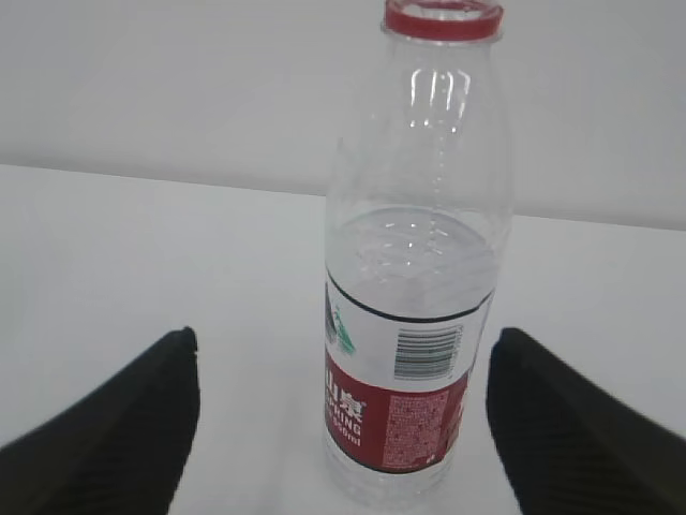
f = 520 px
1. Say whether the bottle @ (417, 269) is left of the gripper.
no
2. After a 0.72 in push forward along its pointing axis, is the end effector still shy of the bottle @ (417, 269)?
yes
